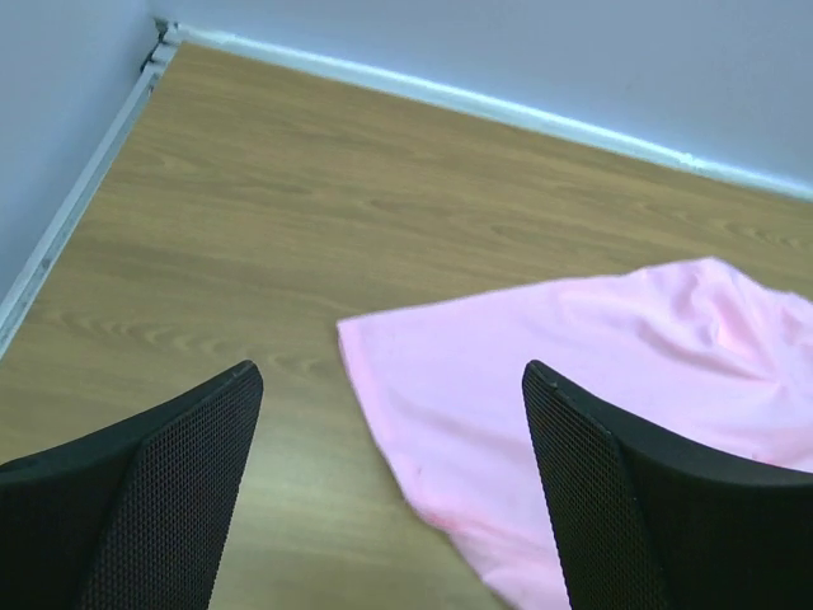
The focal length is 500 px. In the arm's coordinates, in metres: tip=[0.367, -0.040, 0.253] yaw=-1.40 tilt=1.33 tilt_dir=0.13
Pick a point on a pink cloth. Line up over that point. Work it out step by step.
Pink cloth: at (718, 346)
Where the gripper would land: (348, 478)
Error right in the picture ≈ 0.330 m
Error up in the picture ≈ 0.121 m
Picture right, in the arm's axes = (cos(yaw), sin(yaw)) = (cos(-1.40), sin(-1.40)) = (0.170, -0.985)
Picture up, in the arm's axes = (-sin(yaw), cos(yaw)) = (0.985, 0.170)
Move = error right × picture right + error up × picture up = 0.330 × (0.170, -0.985) + 0.121 × (0.985, 0.170) = (0.175, -0.304) m
Goal = tip + move = (0.367, -0.040) + (0.175, -0.304) = (0.542, -0.344) m
Length of the move = √(0.175² + (-0.304)²) = 0.351 m
Lined up before moving (within 0.02 m)? 0.351 ≥ 0.02, so no
